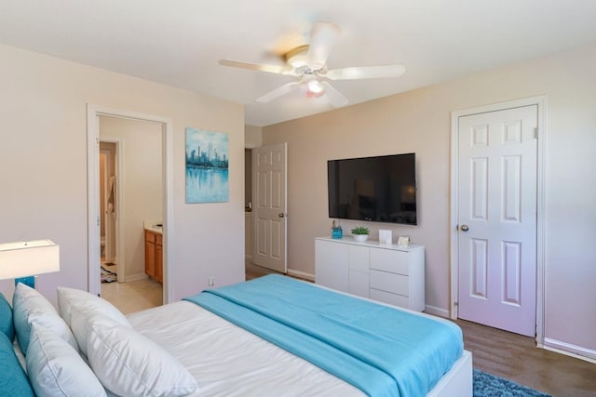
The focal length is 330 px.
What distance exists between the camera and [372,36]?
232 cm

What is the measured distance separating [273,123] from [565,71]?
11.9 feet

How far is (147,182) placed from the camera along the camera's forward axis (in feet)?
16.2

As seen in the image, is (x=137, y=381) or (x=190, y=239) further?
(x=190, y=239)

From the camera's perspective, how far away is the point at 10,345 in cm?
112

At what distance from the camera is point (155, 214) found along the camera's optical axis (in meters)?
5.03

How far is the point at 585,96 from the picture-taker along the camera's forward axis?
2.54m

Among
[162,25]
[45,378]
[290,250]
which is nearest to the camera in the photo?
[45,378]

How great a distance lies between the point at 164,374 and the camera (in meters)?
1.13

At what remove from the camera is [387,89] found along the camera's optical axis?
3.54 meters

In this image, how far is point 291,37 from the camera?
234cm

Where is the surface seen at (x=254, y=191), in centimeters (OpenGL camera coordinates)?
(-75, 13, -564)

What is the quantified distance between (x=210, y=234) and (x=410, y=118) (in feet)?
8.60

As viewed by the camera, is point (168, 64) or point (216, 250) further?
point (216, 250)

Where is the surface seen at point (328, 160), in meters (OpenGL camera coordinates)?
(0.41, 0.52, -4.45)

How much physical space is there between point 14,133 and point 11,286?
3.95 feet

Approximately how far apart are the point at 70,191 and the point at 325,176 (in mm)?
2906

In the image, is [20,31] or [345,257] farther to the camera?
[345,257]

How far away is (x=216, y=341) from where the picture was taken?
5.24ft

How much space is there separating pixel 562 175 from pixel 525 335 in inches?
55.8

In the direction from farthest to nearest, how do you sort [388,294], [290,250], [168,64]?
[290,250] > [388,294] > [168,64]

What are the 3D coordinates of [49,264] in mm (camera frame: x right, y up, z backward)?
(-1385, -369, -1823)

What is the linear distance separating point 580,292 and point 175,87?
13.6 feet
